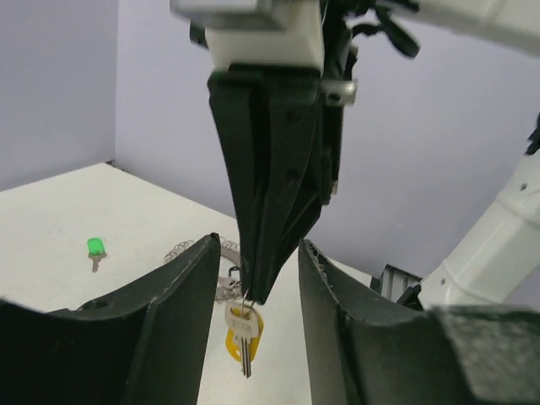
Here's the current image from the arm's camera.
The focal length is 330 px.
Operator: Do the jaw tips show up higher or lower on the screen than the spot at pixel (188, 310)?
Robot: higher
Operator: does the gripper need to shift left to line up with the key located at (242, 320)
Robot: yes
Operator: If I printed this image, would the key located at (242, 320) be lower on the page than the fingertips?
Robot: yes
